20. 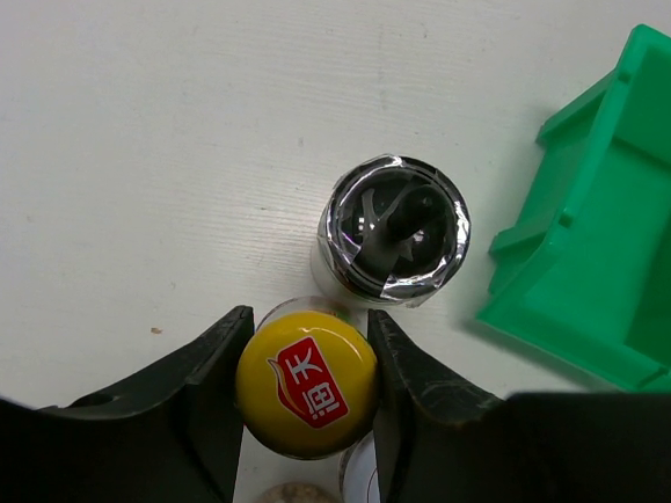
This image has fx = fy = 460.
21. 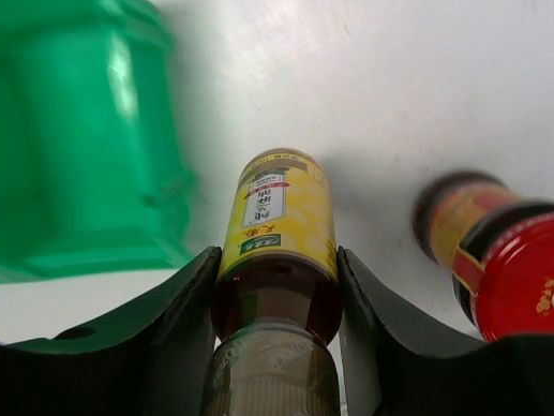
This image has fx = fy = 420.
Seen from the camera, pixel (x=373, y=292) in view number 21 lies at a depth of 10.0 cm.
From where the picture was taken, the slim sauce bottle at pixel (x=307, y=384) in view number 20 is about 9.5 cm away.
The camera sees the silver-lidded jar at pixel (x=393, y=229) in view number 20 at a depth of 18.0 cm.
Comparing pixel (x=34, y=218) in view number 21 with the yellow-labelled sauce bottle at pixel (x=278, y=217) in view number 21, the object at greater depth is pixel (x=34, y=218) in view number 21.
